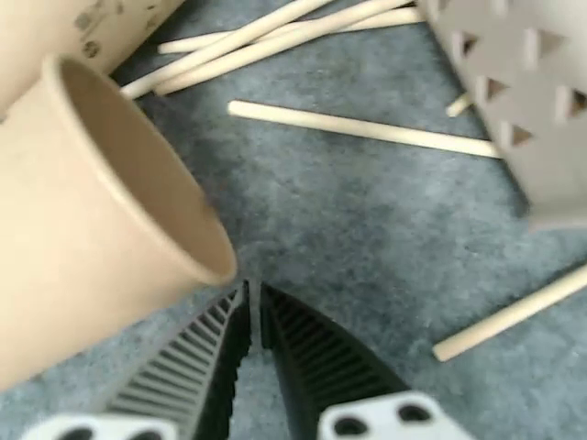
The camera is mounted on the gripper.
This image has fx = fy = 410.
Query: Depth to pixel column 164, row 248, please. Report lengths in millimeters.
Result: 88 mm, roughly.
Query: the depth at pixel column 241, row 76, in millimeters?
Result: It's roughly 155 mm from the lens.
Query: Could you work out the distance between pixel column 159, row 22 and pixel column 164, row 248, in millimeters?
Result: The distance is about 90 mm.
